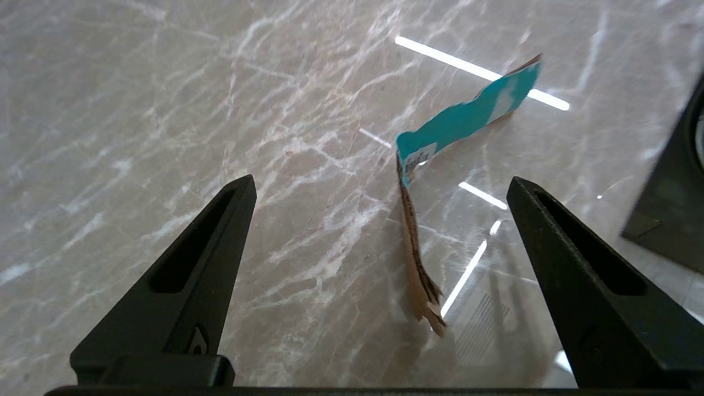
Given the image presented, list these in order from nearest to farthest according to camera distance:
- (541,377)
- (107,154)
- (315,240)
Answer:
1. (541,377)
2. (315,240)
3. (107,154)

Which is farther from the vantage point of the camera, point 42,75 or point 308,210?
point 42,75

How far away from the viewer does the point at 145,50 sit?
278mm

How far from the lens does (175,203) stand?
8.06 inches

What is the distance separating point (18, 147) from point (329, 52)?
0.229 metres

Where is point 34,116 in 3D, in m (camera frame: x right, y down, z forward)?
(-0.236, -0.063, 0.265)

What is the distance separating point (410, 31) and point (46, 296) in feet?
0.862

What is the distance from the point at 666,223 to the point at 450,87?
122 mm

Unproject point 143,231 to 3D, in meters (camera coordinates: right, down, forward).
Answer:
(-0.116, 0.017, 0.200)

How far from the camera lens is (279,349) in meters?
0.159

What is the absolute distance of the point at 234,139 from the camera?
220mm

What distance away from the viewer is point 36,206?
0.224 m

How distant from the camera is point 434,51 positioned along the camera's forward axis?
8.75 inches

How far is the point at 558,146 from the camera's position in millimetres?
179

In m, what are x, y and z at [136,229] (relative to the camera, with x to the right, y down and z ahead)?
(-0.122, 0.016, 0.202)

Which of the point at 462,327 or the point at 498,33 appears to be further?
the point at 498,33

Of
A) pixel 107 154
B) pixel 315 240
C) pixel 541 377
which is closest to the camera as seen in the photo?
pixel 541 377

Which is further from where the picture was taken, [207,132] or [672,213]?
[207,132]

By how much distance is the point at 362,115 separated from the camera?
210mm

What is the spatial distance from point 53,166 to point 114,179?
0.054 m

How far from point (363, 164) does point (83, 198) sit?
17.5cm

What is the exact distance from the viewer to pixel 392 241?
17.2 centimetres

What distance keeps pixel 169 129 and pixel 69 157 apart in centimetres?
7.2
